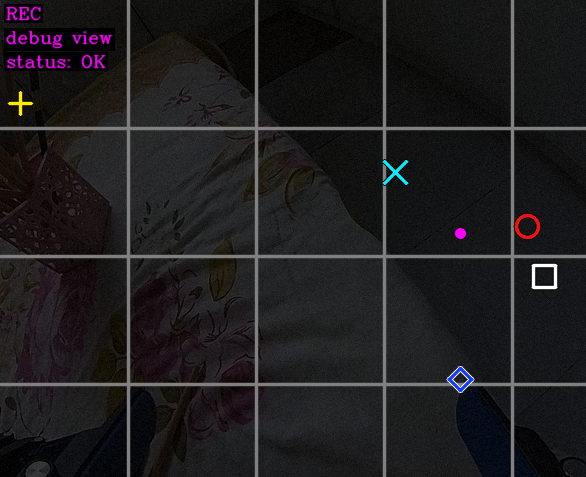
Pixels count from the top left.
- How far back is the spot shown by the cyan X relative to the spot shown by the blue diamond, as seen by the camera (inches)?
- about 19.0 in
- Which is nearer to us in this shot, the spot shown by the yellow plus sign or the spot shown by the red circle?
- the spot shown by the red circle
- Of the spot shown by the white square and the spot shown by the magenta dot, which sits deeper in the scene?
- the spot shown by the magenta dot
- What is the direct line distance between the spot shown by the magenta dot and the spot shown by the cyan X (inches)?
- about 6.6 in
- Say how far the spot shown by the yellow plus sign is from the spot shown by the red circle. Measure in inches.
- about 52.1 in
